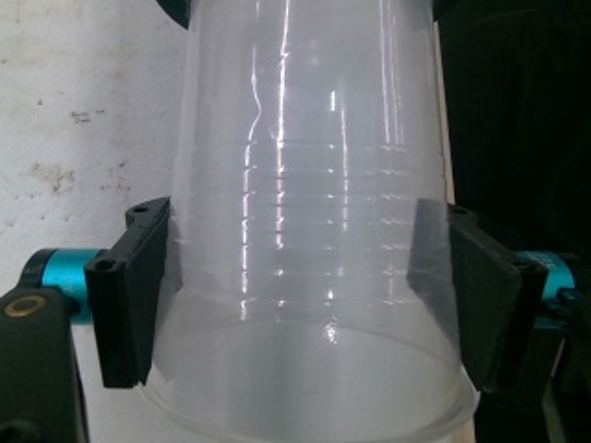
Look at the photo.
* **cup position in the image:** <313, 229>
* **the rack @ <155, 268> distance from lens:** no rack in this image
